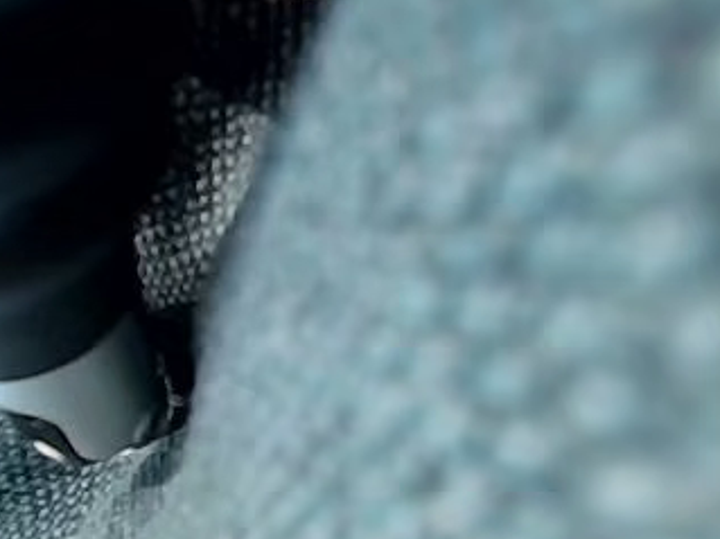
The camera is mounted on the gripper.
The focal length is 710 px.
Checking: how far is the spot at [565, 204] from my camera right now?
About 5.2 cm from the camera.
How far away from the viewer does the spot at [294, 107] sit?
Roughly 8.3 cm from the viewpoint.
Would the spot at [488, 222] be more than 4.4 cm from the camera in this shot?
Yes
What depth would a depth sensor at the camera report for the spot at [71, 274]?
About 7.8 cm.
Estimate how far from the lens the spot at [274, 400] is.
About 7.6 cm.
i need the depth for the spot at [281, 276]
Close to 7.9 cm.
How much distance lies between the spot at [299, 438] and the spot at [294, 107], point to point?
Just about 3.7 cm.
Give the depth of the spot at [299, 438] relative to the camera.
Somewhere near 7.2 cm.
